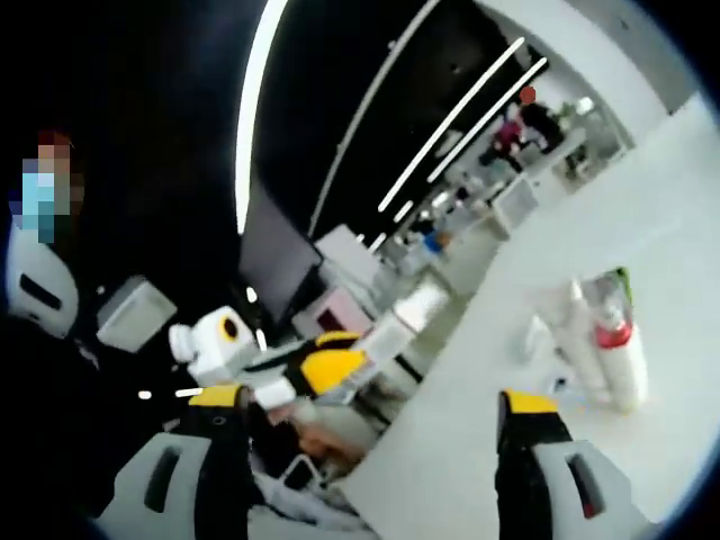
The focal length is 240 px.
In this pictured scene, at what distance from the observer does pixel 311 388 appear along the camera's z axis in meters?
0.172

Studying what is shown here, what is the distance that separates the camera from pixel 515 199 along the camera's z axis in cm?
147.9

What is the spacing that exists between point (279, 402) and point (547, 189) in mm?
2416

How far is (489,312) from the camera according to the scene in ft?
2.114

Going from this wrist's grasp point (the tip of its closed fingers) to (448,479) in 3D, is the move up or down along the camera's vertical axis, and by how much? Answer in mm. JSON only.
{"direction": "down", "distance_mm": 244}

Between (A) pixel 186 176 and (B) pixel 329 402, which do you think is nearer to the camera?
(B) pixel 329 402

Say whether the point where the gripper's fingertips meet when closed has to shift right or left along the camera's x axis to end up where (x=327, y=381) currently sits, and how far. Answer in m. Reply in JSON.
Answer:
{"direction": "left", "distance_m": 0.047}

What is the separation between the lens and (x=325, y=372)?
0.171 m

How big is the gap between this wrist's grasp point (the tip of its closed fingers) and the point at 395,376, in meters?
2.110

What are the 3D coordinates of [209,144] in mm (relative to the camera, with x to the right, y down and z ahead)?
(-1506, -1258, 1517)

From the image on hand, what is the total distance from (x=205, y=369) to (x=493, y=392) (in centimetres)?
43.8

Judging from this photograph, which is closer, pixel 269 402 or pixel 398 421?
pixel 269 402

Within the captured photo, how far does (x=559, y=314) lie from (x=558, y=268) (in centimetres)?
43.7

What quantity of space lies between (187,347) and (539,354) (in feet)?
1.645

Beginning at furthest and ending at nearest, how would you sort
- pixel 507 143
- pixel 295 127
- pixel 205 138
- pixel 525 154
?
pixel 507 143
pixel 525 154
pixel 295 127
pixel 205 138

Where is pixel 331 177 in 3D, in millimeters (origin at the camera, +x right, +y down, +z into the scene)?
(-665, -1611, 3371)

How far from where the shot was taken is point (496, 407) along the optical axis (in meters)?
0.324

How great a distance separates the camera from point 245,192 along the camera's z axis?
6.465 ft

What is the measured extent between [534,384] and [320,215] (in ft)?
14.600

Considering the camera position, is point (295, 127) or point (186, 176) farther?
point (295, 127)

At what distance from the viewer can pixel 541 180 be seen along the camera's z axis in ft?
5.390

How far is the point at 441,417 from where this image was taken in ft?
1.379

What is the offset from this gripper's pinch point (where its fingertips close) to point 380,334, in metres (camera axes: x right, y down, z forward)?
(-0.006, -0.013, 0.063)

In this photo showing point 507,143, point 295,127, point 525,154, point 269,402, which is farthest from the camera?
point 507,143

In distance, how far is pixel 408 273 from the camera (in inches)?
146.32

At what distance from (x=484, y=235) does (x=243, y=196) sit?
8.375 ft

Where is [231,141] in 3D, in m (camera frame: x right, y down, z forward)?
(-1.368, -1.345, 1.675)
